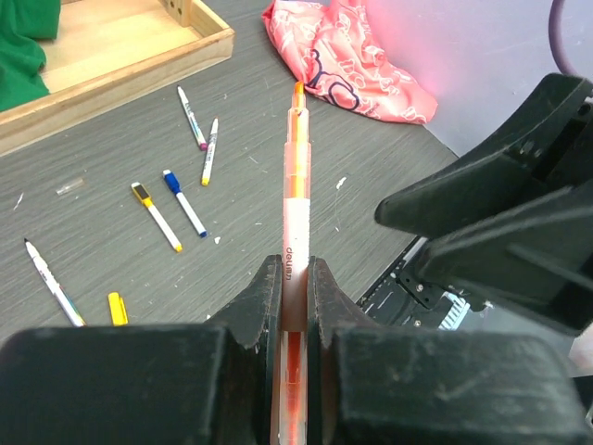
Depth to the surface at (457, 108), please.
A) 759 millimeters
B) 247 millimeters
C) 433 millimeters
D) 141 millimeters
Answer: A
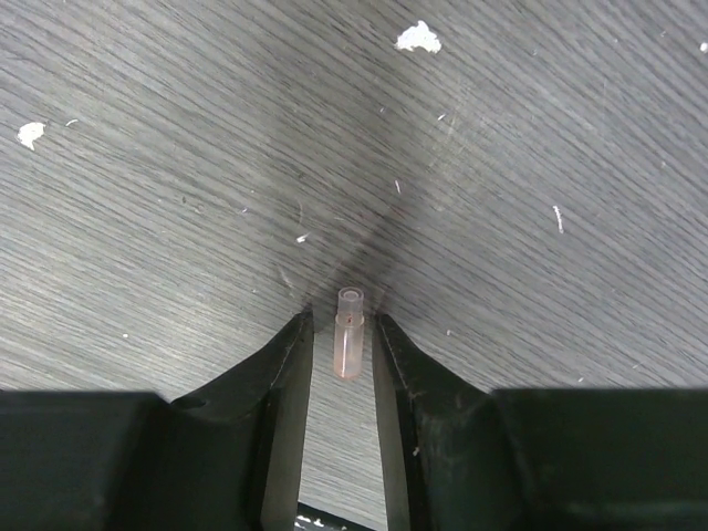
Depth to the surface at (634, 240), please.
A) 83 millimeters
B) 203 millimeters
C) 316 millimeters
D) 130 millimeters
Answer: D
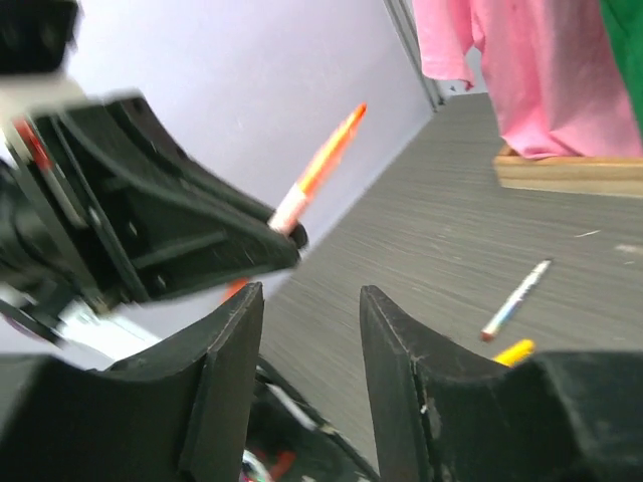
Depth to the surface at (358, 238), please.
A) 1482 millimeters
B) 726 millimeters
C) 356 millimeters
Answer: B
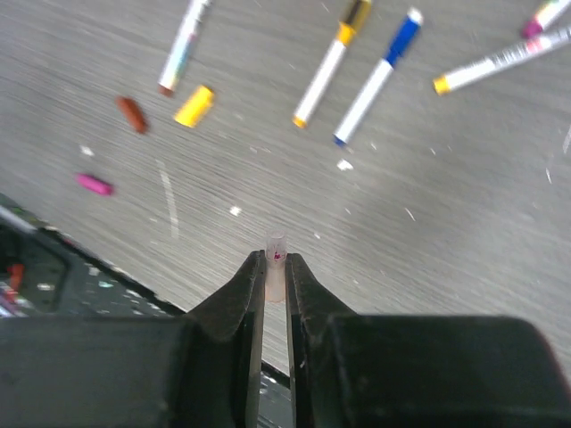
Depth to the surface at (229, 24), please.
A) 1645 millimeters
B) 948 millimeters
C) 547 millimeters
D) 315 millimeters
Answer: D
